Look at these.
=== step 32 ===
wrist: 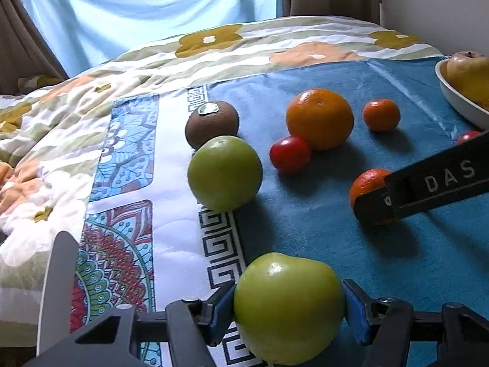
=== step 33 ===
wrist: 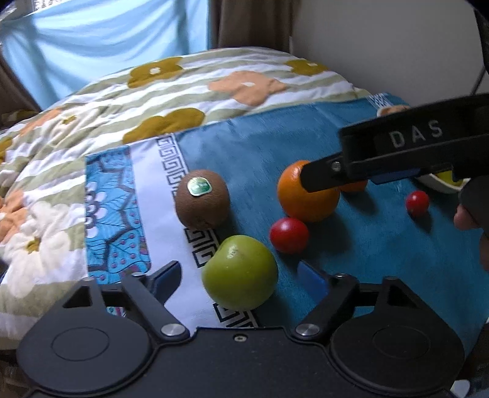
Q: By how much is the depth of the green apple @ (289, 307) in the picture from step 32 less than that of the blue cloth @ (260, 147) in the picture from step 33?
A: 16.6cm
